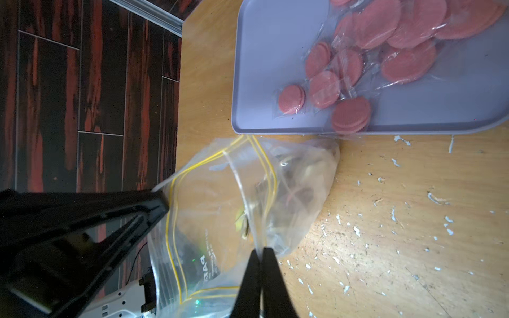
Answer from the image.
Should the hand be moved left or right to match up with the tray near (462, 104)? Right.
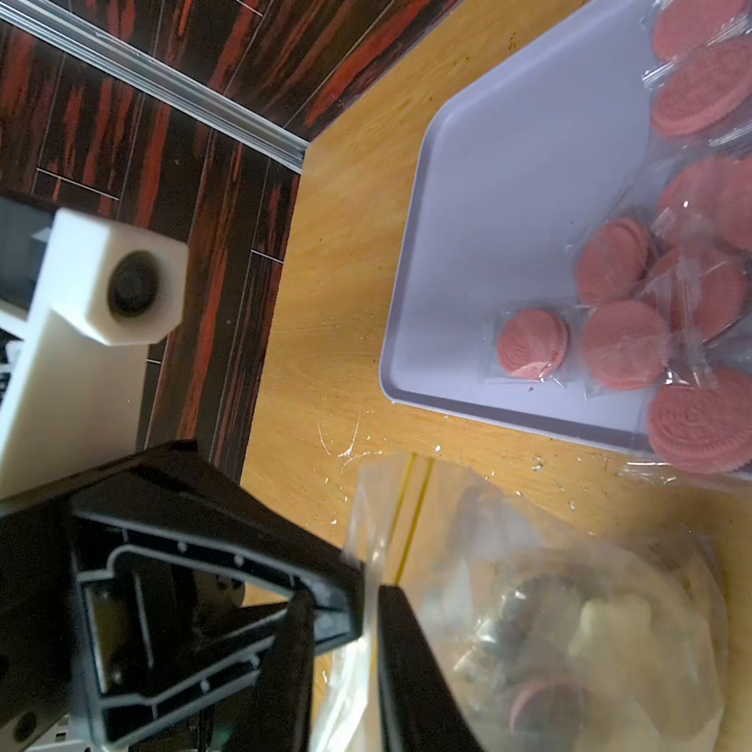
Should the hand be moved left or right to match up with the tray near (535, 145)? Right.
